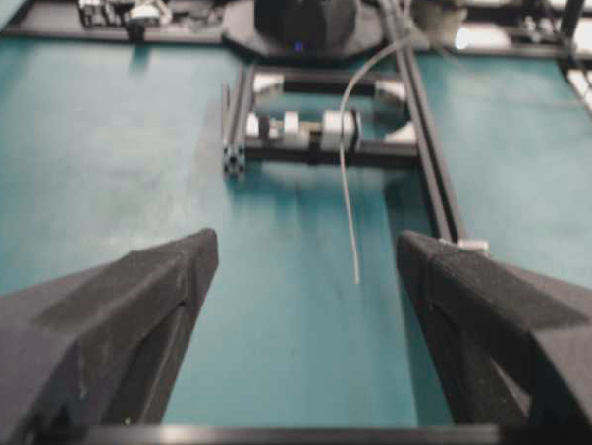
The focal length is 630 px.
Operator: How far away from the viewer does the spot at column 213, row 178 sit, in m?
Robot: Somewhere near 0.545 m.
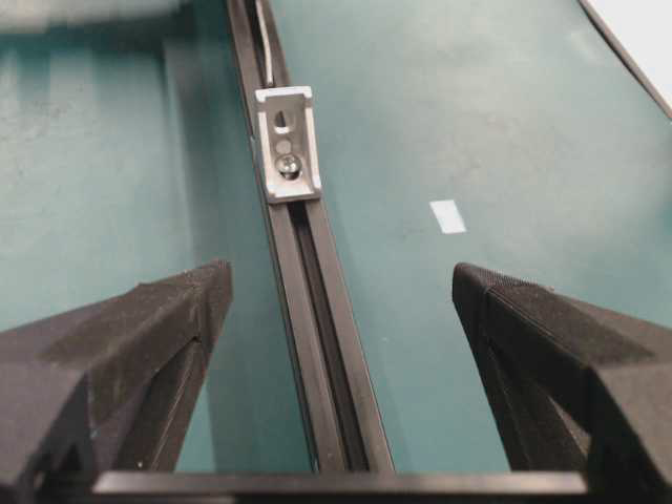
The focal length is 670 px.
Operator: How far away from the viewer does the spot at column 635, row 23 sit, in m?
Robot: Somewhere near 0.380 m.
